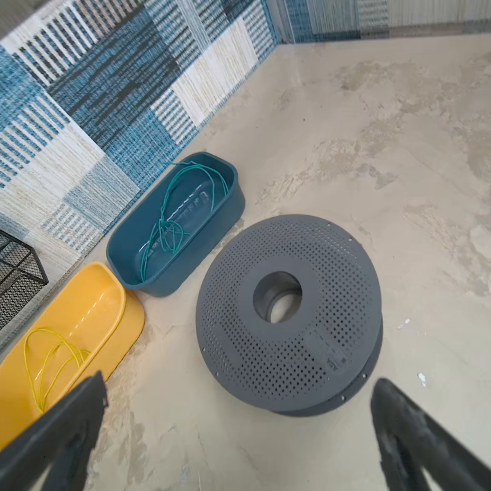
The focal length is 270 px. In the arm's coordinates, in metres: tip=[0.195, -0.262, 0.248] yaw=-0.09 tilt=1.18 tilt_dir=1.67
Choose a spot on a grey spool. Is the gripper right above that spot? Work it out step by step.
Grey spool: pixel (284, 339)
Where the gripper would land: (338, 444)
Error right in the picture ≈ -0.024 m
Error up in the picture ≈ 0.075 m
Picture right, in the arm's axes = (cos(yaw), sin(yaw)) = (cos(-0.09), sin(-0.09)) = (0.996, -0.090)
Picture up, in the arm's axes = (-sin(yaw), cos(yaw)) = (0.090, 0.996)
Move = error right * picture right + error up * picture up = -0.024 * (0.996, -0.090) + 0.075 * (0.090, 0.996) = (-0.017, 0.077) m
New position = tip + move = (0.195, -0.262) + (-0.017, 0.077) = (0.178, -0.185) m
Length of the move = sqrt((-0.017)^2 + 0.077^2) = 0.079 m
Lined up (within 0.02 m)? 0.079 >= 0.02, so no
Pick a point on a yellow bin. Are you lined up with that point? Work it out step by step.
Yellow bin: pixel (132, 316)
Where the gripper would land: (338, 444)
Error right in the picture ≈ -0.256 m
Error up in the picture ≈ 0.153 m
Picture right, in the arm's axes = (cos(yaw), sin(yaw)) = (cos(-0.09), sin(-0.09)) = (0.996, -0.090)
Picture up, in the arm's axes = (-sin(yaw), cos(yaw)) = (0.090, 0.996)
Move = error right * picture right + error up * picture up = -0.256 * (0.996, -0.090) + 0.153 * (0.090, 0.996) = (-0.241, 0.175) m
New position = tip + move = (0.195, -0.262) + (-0.241, 0.175) = (-0.046, -0.087) m
Length of the move = sqrt((-0.241)^2 + 0.175^2) = 0.298 m
Lined up (within 0.02 m)? 0.298 >= 0.02, so no
